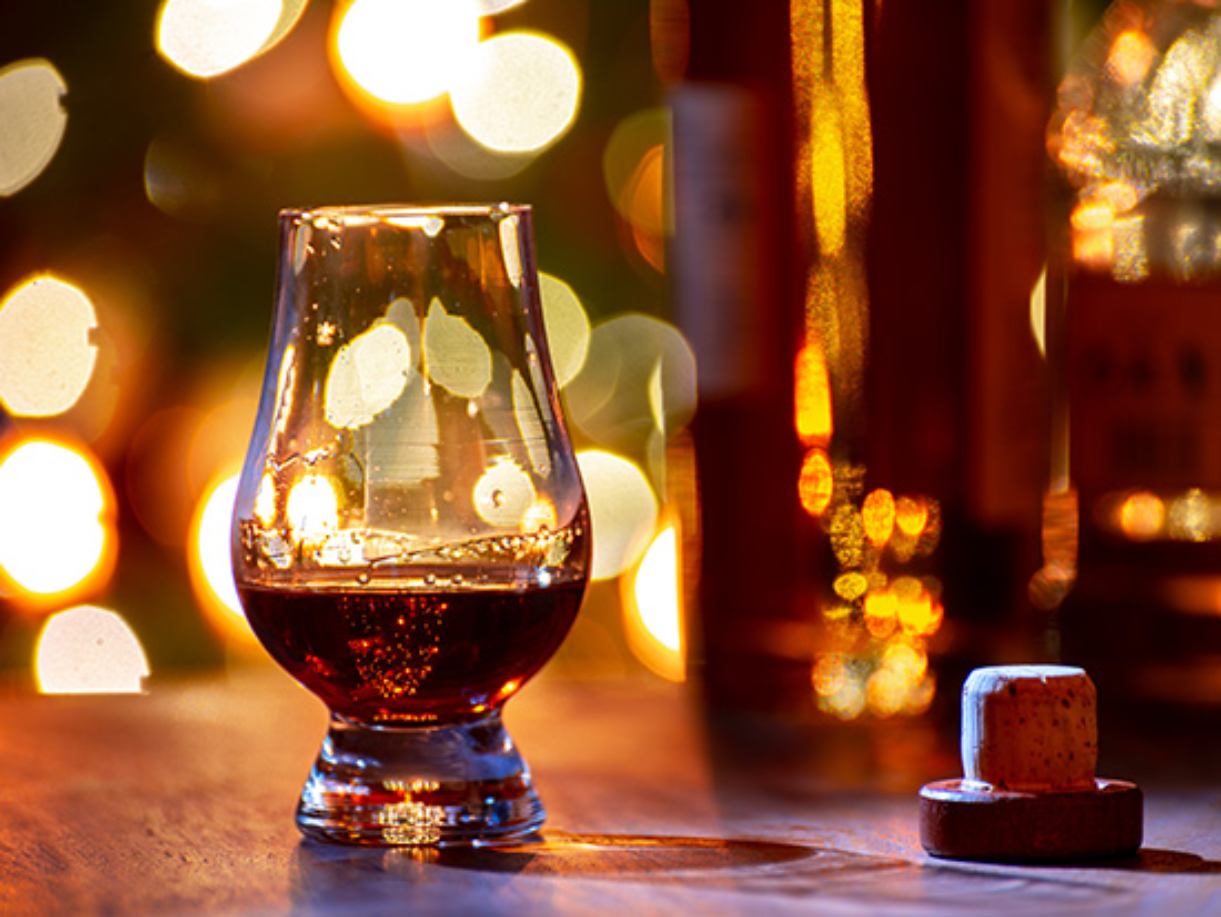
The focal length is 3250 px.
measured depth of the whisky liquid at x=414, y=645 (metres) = 0.570
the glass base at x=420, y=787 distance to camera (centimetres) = 57.7
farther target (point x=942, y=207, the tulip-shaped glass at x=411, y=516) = point x=942, y=207
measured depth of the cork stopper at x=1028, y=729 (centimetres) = 55.0
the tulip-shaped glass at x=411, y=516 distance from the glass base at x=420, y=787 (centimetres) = 4.8
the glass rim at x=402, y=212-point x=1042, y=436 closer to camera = glass rim at x=402, y=212
